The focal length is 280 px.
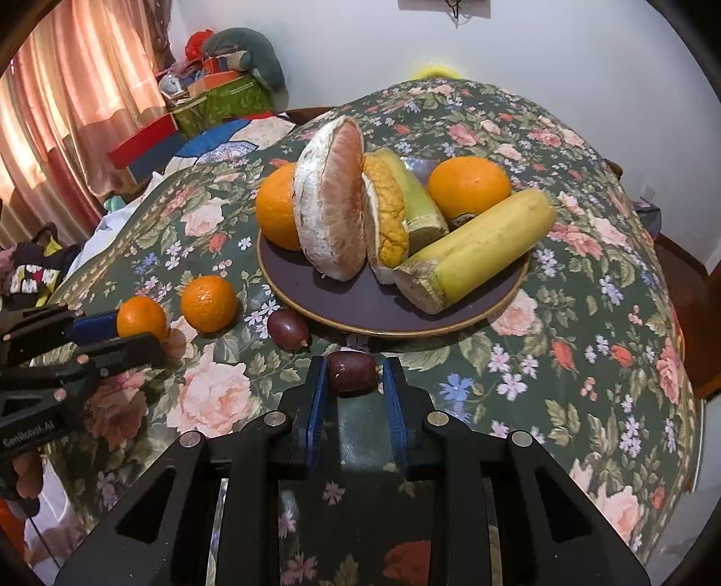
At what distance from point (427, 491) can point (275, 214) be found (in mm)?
169

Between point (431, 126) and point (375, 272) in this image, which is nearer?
point (375, 272)

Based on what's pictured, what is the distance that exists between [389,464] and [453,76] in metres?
1.439

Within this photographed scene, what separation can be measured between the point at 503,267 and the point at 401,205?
66 millimetres

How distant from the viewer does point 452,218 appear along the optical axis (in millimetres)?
173

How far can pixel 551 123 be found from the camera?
0.336 meters

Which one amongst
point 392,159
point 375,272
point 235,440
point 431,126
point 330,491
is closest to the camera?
point 235,440

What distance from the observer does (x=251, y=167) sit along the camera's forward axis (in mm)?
291

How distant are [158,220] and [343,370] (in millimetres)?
281

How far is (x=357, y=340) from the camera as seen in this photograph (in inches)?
5.94

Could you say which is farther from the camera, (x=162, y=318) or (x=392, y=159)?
(x=392, y=159)

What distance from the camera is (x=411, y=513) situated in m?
0.091

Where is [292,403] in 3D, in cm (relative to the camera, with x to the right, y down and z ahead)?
(-2.0, 3.5, 8.7)

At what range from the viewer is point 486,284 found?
0.486ft

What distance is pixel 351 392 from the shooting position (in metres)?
0.131

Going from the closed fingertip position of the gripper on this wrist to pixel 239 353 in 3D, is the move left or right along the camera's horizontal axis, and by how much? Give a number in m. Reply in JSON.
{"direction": "left", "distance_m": 0.068}

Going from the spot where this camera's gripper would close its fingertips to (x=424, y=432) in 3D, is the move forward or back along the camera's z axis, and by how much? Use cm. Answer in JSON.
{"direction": "back", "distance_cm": 5.5}

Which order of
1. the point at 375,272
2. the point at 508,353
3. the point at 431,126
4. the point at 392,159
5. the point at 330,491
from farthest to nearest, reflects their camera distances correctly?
the point at 431,126
the point at 392,159
the point at 375,272
the point at 508,353
the point at 330,491

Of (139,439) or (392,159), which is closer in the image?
(139,439)

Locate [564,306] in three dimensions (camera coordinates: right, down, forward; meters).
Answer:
(0.141, 0.005, 0.146)

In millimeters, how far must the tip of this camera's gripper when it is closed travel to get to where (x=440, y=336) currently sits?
50

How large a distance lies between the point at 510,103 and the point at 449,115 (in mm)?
169

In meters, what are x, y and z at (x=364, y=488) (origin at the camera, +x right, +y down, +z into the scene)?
(0.005, 0.082, 0.101)

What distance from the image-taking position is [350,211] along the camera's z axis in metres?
0.148

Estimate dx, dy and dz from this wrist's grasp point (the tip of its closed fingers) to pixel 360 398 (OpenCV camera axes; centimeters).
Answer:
(0.3, 1.1, -0.1)

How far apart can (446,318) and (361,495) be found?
0.312 ft

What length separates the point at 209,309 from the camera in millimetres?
148
